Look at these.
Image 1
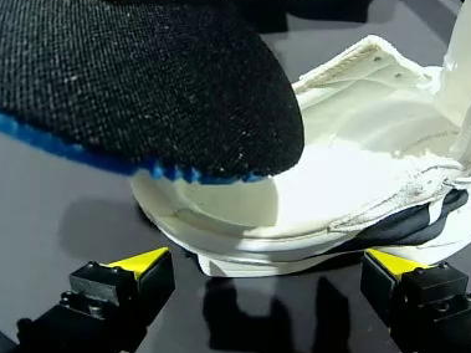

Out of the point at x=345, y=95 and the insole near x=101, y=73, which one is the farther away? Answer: point at x=345, y=95
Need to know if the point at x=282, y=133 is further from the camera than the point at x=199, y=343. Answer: no
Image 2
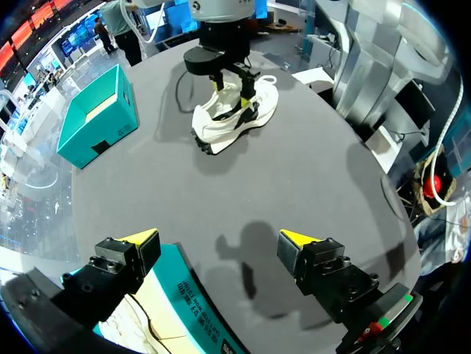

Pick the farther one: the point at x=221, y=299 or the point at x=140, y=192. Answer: point at x=140, y=192
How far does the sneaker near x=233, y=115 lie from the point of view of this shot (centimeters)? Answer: 35.6
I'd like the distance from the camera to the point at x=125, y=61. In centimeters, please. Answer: 246.4
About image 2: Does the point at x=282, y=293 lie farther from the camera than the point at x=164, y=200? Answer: no
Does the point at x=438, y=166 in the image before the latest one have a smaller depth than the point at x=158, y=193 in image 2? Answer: yes
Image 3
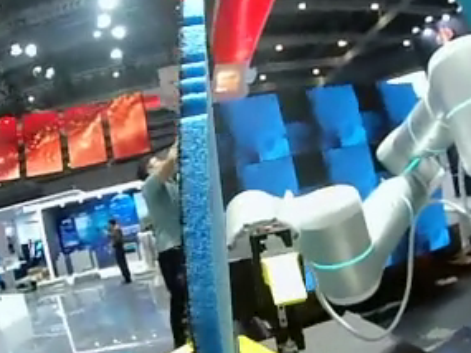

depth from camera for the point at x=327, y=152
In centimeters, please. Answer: 239.9
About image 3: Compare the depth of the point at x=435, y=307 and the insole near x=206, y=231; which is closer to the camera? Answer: insole near x=206, y=231
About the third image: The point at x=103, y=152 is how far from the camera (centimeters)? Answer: 670.0
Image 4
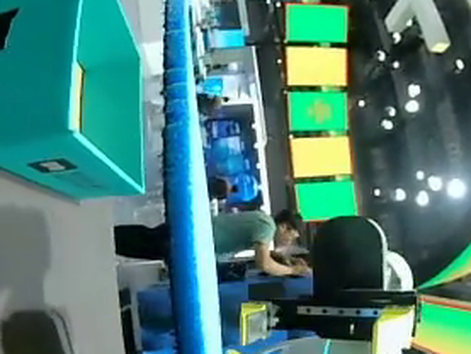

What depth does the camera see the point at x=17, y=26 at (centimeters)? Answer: 34.9
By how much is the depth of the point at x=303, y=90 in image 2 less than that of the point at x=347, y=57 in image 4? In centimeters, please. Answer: 664.9
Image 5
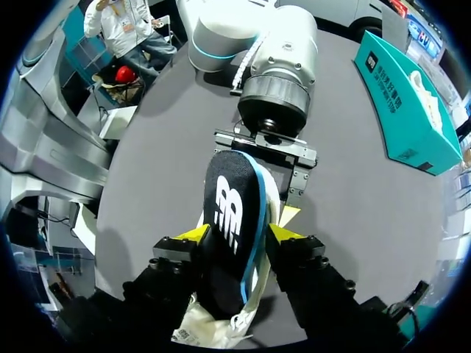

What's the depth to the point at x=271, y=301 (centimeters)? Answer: 17.0
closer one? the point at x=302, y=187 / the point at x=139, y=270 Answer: point at x=302, y=187
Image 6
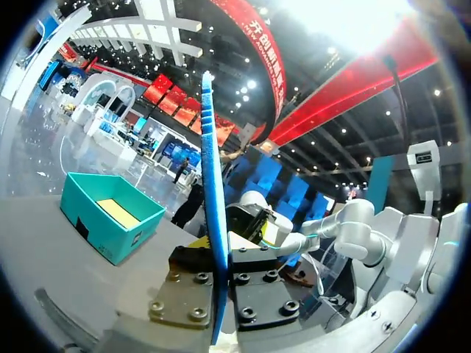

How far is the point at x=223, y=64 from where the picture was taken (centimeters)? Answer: 461.4
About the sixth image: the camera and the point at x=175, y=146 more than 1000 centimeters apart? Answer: no
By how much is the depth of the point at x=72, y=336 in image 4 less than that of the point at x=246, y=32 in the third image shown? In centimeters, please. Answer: 516.6
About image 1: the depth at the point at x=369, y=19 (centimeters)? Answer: 27.8
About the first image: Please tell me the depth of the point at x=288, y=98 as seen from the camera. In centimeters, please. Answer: 9.0
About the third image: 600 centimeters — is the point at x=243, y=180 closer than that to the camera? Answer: yes
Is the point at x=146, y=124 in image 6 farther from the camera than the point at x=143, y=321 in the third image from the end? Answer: yes
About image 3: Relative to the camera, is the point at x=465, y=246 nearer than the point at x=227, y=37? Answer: yes
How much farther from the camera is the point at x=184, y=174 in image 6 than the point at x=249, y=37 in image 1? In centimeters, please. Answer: 676.0
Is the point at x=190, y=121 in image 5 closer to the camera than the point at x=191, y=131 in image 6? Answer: yes
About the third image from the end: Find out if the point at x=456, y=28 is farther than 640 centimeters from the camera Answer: no
